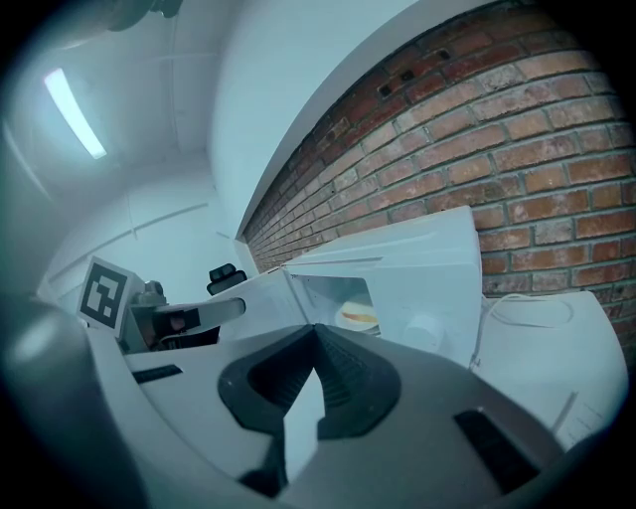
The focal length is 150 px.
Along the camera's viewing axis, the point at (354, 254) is 22.9 centimeters out.
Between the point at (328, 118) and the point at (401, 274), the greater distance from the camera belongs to the point at (328, 118).
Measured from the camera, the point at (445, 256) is 10.0 centimeters away.
